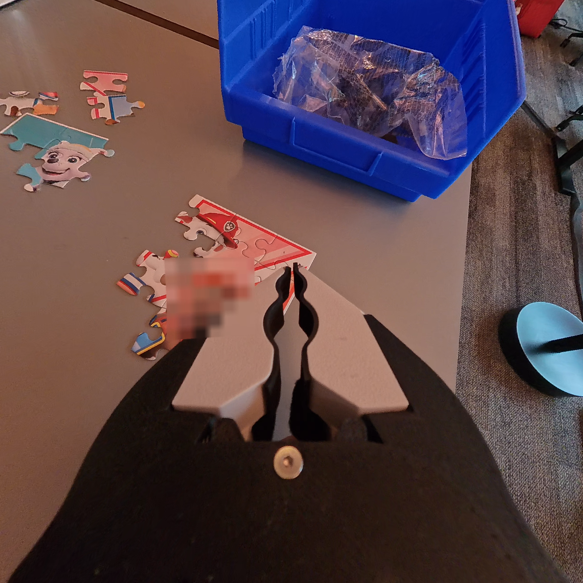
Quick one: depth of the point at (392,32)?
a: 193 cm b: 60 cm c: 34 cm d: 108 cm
c: 34 cm
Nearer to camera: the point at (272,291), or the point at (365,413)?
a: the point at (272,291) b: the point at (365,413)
b: the point at (365,413)
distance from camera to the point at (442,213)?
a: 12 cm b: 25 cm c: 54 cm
b: 25 cm
